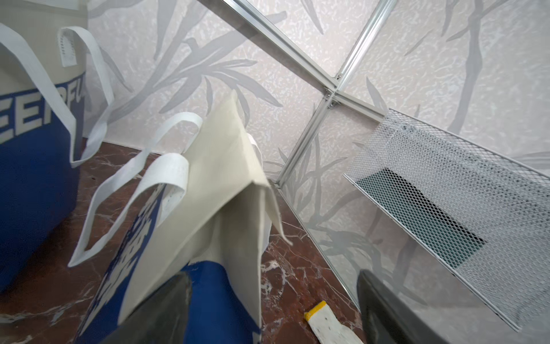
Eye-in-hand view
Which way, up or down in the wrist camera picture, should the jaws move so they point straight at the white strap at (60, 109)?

Up.

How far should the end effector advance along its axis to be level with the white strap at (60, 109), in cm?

10.3 cm.

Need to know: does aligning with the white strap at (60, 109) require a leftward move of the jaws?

Yes.

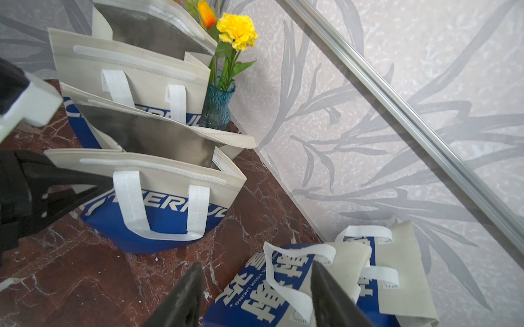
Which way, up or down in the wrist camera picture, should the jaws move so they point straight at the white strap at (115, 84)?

Up.

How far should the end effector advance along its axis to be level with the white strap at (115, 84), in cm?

22.1 cm.

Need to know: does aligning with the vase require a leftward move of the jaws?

Yes.

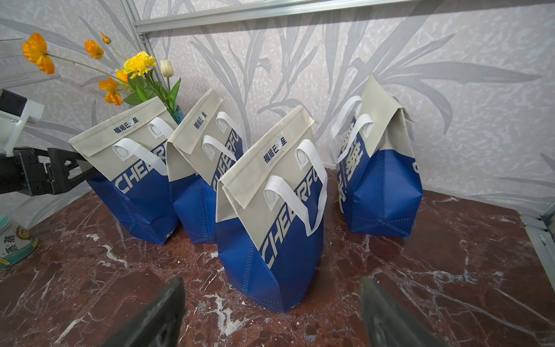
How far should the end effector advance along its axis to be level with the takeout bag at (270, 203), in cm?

14.2 cm.

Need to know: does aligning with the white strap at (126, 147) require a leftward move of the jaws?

Yes.

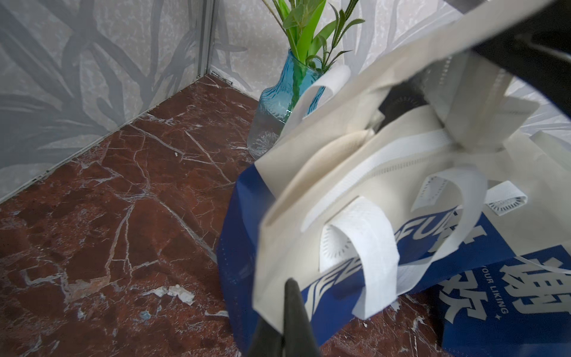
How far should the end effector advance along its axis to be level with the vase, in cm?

31.2 cm.

